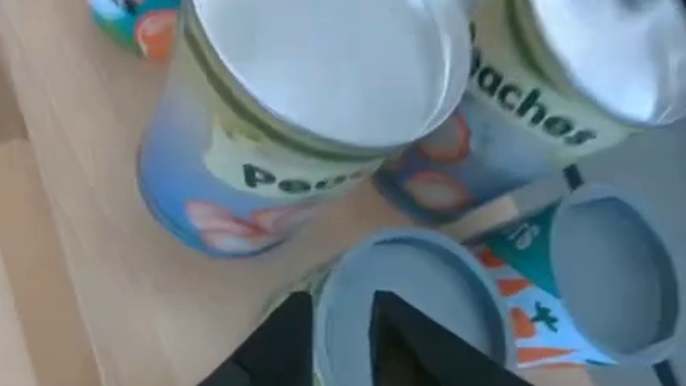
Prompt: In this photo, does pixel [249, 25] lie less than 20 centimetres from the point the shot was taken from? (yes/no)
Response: yes

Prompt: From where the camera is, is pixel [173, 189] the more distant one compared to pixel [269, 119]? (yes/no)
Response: yes

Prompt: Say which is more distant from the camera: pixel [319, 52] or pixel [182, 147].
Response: pixel [182, 147]

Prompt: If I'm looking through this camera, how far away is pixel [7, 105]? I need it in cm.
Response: About 30.6 centimetres from the camera.

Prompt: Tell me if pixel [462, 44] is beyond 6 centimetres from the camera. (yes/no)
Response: yes

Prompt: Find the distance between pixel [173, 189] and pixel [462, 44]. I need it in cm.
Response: Somewhere around 8.9 centimetres.

